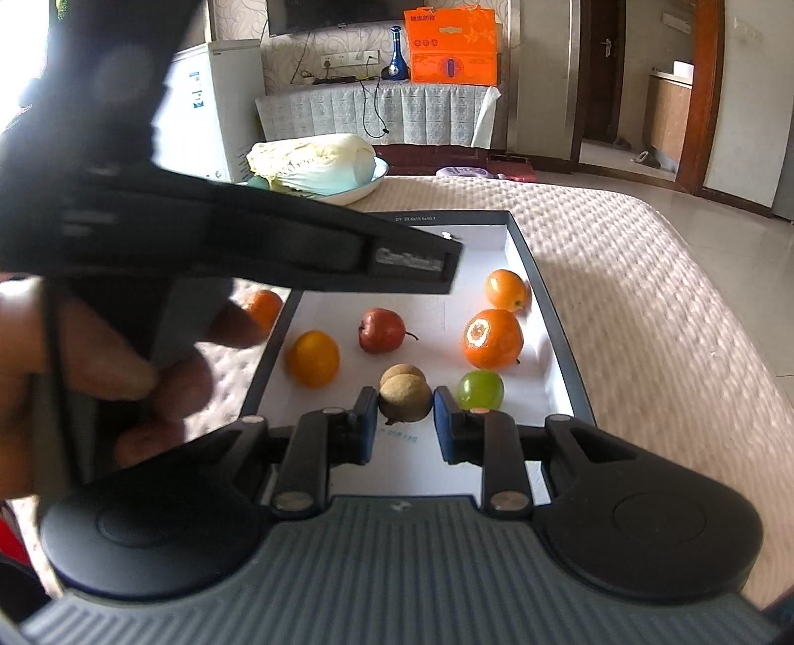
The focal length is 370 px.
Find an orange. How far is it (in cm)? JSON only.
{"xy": [492, 334], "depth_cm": 21.7}
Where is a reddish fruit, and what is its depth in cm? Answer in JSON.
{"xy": [381, 330], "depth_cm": 23.6}
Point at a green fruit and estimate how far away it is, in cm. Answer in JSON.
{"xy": [481, 388], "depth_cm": 19.6}
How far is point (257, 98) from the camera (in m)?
1.630
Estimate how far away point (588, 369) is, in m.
0.234
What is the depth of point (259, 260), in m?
0.074
